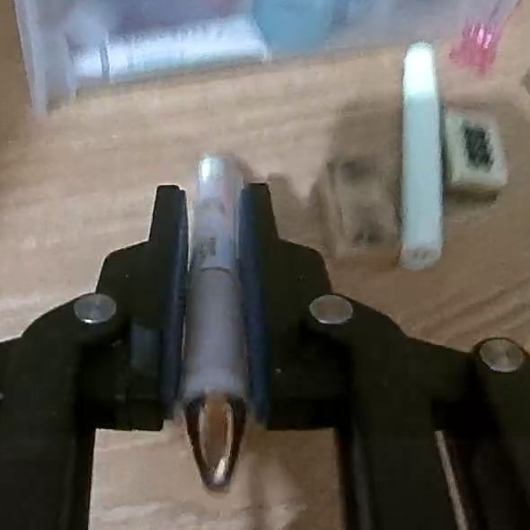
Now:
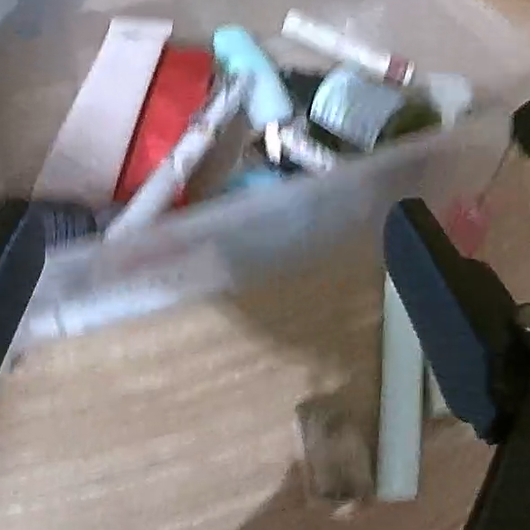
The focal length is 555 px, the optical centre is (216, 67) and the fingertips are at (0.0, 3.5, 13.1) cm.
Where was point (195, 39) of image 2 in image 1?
out of view
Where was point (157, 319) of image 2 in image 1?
[194, 77]
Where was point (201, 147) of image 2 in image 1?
out of view
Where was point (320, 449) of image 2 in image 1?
[347, 196]
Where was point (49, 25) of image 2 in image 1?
out of view
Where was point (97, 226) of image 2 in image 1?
out of view
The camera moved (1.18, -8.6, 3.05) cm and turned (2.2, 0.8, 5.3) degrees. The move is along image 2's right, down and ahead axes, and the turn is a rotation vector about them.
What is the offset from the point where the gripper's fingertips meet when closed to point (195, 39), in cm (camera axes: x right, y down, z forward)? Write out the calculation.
Same point in image 1: out of view, so can't triangulate
Depth by eye ≈ 32.3 cm
Right of the camera = (x - centre x) * depth / focal length = (195 - 216) * 32.3 / 555 = -1.2 cm
Down from the camera = (y - centre y) * depth / focal length = (39 - 67) * 32.3 / 555 = -1.6 cm
From the fingertips = (right, down, depth) - fingertips = (-1.2, -1.6, 32.3) - (0.0, 3.5, 13.1) = (-1.2, -5.1, 19.2) cm
Between the fingers? no
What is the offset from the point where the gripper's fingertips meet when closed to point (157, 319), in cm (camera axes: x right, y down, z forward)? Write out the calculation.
Same point in image 1: (194, 77)
Lens distortion: too large to triangulate
Depth by eye ≈ 20.6 cm
Right of the camera ≈ -2.4 cm
Down from the camera ≈ 10.1 cm
From the fingertips = (right, down, depth) - fingertips = (-2.4, 10.1, 20.6) - (0.0, 3.5, 13.1) = (-2.4, 6.6, 7.5) cm
Between the fingers? no
